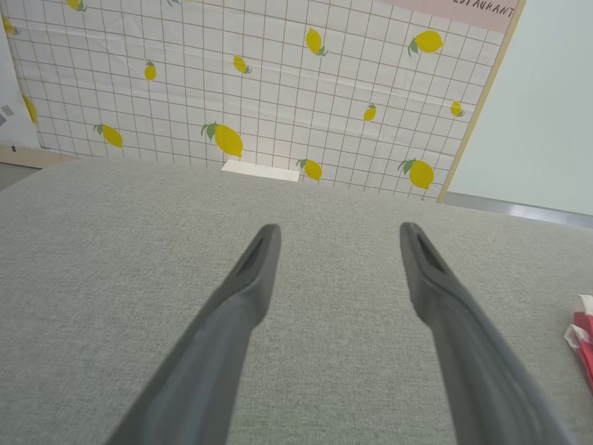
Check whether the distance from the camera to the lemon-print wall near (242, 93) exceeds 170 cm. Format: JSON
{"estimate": false}
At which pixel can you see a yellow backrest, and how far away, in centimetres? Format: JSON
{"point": null, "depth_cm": null}
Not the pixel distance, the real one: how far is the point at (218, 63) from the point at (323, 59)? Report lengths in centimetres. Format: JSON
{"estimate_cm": 26.9}
